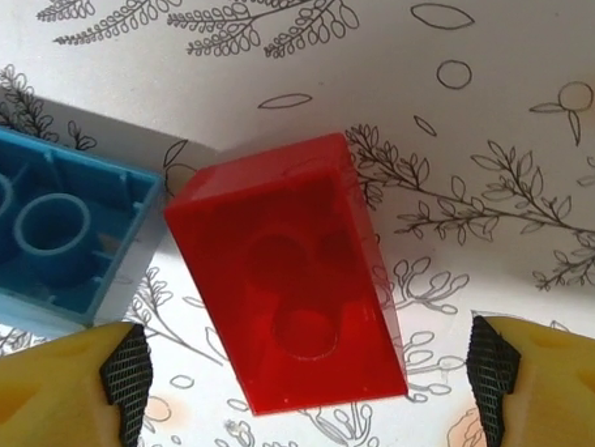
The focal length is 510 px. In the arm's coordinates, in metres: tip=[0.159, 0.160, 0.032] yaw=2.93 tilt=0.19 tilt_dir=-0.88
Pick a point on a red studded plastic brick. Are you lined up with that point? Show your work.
Red studded plastic brick: pixel (270, 226)
Where the gripper would land: (310, 335)
Offset right in the picture ≈ -0.007 m
Offset up in the picture ≈ 0.022 m
Picture right, in the arm's axes = (cos(yaw), sin(yaw)) = (cos(2.93), sin(2.93)) = (-0.978, 0.210)
Picture up, in the arm's axes = (-sin(yaw), cos(yaw)) = (-0.210, -0.978)
Move = offset right * picture right + offset up * picture up = -0.007 * (-0.978, 0.210) + 0.022 * (-0.210, -0.978) = (0.002, -0.023) m
Goal = tip + move = (0.159, 0.160) + (0.002, -0.023) = (0.161, 0.137) m
Length of the move = sqrt(0.002^2 + (-0.023)^2) = 0.023 m
Lined up (within 0.02 m)? 0.023 >= 0.02, so no
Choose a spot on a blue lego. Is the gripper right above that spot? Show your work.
Blue lego: pixel (33, 234)
Where the gripper would land: (310, 335)
Offset right in the picture ≈ -0.055 m
Offset up in the picture ≈ 0.016 m
Picture right, in the arm's axes = (cos(yaw), sin(yaw)) = (cos(2.93), sin(2.93)) = (-0.978, 0.210)
Picture up, in the arm's axes = (-sin(yaw), cos(yaw)) = (-0.210, -0.978)
Move = offset right * picture right + offset up * picture up = -0.055 * (-0.978, 0.210) + 0.016 * (-0.210, -0.978) = (0.050, -0.027) m
Goal = tip + move = (0.159, 0.160) + (0.050, -0.027) = (0.209, 0.133) m
Length of the move = sqrt(0.050^2 + (-0.027)^2) = 0.057 m
Lined up (within 0.02 m)? 0.057 >= 0.02, so no
